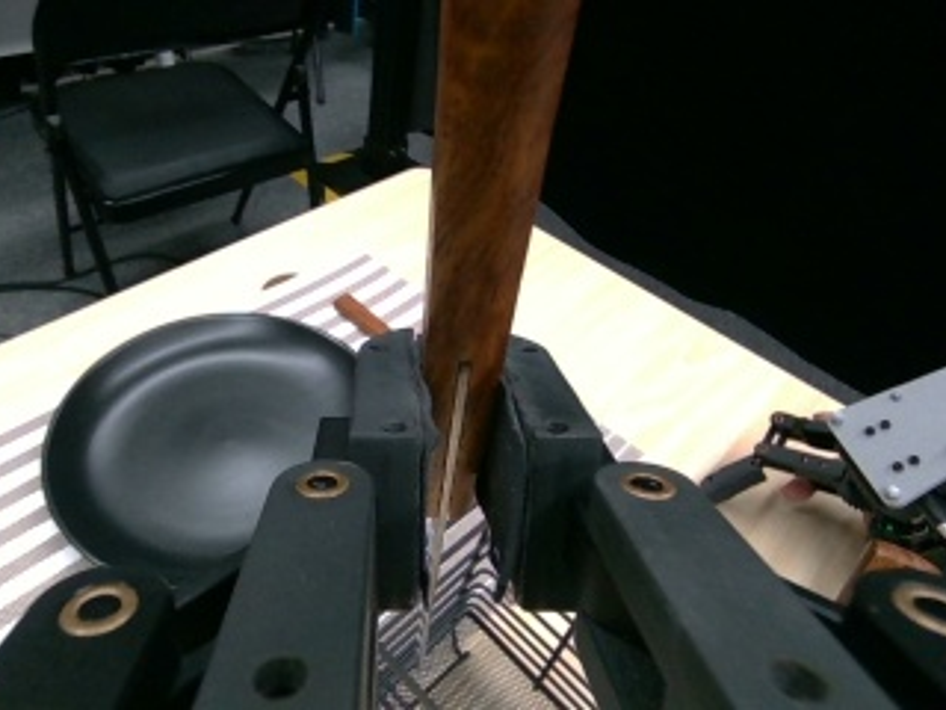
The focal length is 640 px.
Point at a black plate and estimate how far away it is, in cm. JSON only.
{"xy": [184, 421], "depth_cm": 41.7}
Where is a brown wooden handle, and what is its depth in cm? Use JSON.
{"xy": [506, 36], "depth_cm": 5.9}
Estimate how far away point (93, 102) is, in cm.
119.3
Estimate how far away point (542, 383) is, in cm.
9.1
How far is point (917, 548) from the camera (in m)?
0.320
